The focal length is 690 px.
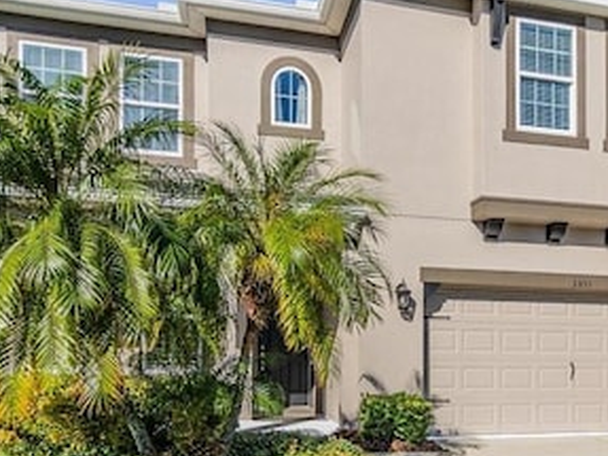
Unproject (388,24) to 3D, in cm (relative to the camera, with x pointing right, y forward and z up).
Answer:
(133, 1064, 312)

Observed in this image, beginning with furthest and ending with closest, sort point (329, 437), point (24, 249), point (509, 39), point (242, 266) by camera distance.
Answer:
point (509, 39) > point (329, 437) > point (242, 266) > point (24, 249)

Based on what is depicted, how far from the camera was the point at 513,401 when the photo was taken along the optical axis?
10656 millimetres

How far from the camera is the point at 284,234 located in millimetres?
6110

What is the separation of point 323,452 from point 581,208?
246 inches

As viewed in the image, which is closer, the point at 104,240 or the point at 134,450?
the point at 104,240

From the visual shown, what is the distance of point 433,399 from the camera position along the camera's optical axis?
1044cm

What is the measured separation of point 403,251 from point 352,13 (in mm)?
3961

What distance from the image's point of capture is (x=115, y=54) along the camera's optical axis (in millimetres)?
6634

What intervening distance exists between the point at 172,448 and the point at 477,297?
223 inches

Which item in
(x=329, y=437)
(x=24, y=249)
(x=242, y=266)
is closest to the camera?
(x=24, y=249)

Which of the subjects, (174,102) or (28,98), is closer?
(28,98)

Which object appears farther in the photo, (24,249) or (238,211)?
(238,211)

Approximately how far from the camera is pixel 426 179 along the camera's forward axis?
1064 cm

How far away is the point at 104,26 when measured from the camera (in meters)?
12.1

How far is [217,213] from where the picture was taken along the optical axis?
6.60 metres

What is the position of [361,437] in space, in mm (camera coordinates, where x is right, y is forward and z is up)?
(798, 9266, -2884)

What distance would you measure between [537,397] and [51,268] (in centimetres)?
821

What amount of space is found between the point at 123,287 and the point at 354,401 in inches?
212

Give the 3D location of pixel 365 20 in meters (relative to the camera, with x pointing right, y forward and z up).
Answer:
(0.97, 10.61, 3.16)

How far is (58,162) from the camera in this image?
622 centimetres

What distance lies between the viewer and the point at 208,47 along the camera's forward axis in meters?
12.0

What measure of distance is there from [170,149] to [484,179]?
5.06m
